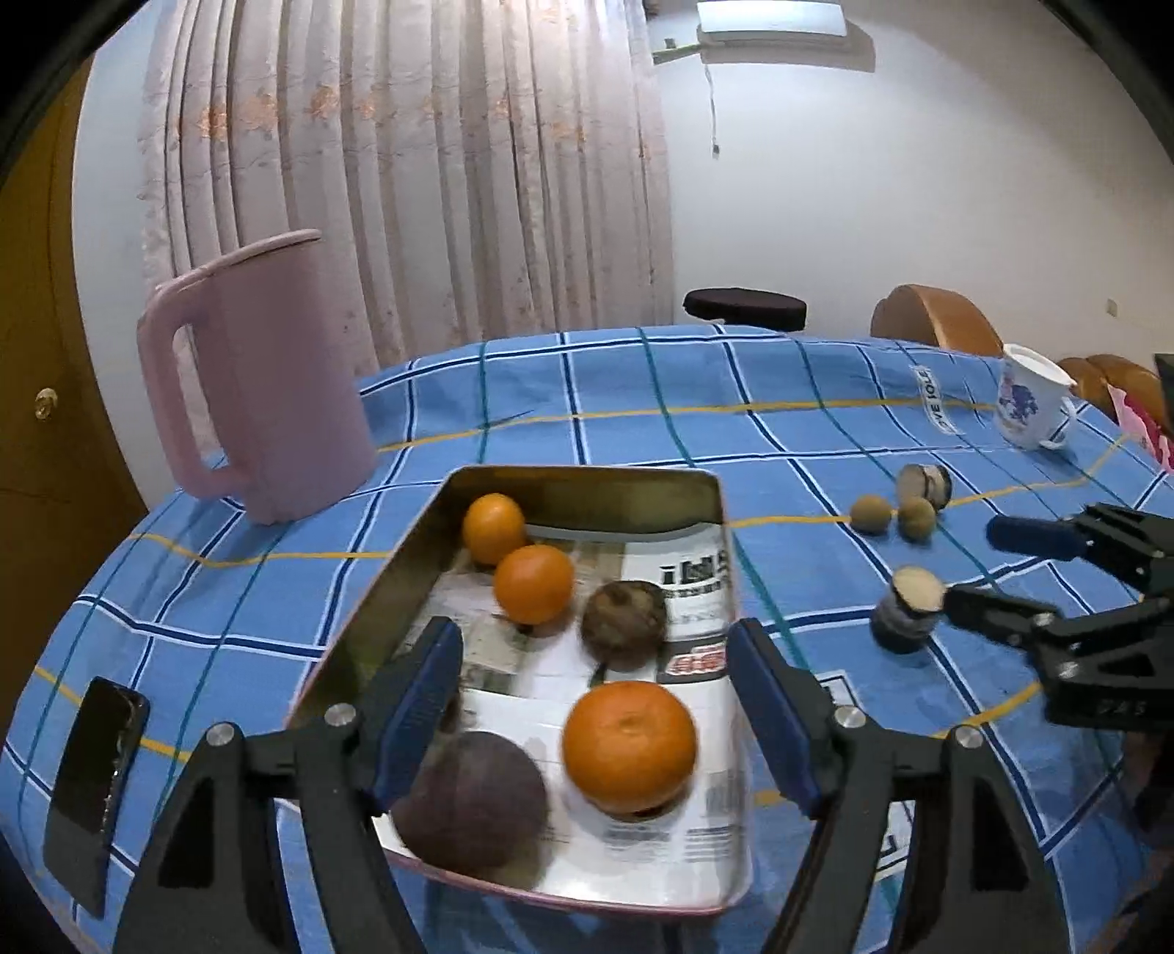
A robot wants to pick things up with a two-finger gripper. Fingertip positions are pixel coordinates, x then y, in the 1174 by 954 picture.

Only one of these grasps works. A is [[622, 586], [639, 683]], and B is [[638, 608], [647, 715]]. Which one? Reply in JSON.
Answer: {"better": "A", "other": "finger_hits_object"}

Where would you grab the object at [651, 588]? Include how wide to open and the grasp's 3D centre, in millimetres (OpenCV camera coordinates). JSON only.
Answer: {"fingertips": [[559, 656], [674, 594]], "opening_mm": 63, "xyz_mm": [13, 53, 198]}

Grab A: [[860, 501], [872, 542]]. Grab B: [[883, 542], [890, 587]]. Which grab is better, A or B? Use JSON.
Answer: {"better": "A", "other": "misses"}

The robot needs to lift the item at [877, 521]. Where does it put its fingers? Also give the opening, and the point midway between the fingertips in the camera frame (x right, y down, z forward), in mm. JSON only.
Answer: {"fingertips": [[845, 498], [887, 545]], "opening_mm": 50, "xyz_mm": [171, 9, 245]}

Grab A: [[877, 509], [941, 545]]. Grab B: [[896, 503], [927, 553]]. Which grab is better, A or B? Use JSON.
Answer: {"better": "B", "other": "blocked"}

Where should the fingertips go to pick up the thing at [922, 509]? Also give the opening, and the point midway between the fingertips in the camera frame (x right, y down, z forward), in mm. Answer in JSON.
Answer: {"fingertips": [[880, 500], [949, 555]], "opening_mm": 64, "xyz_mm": [205, 13, 234]}

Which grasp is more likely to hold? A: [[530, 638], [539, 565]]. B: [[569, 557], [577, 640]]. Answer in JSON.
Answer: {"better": "A", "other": "slips"}

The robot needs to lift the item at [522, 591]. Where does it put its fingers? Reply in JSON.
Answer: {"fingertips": [[477, 619], [597, 580]]}

